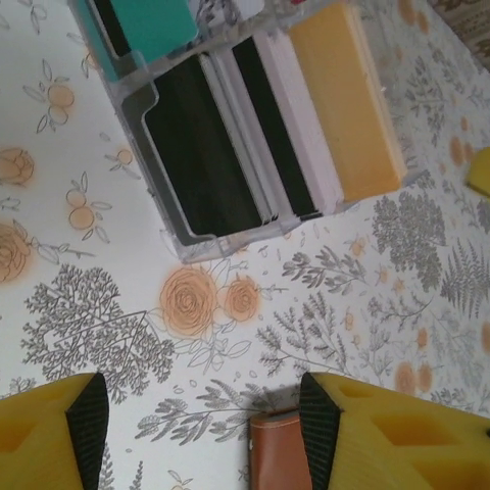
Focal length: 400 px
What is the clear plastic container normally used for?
holding or organizing small items
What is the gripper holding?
nothing
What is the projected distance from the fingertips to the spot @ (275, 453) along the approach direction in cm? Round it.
9 cm from the fingertips.
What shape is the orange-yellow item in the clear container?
rectangular
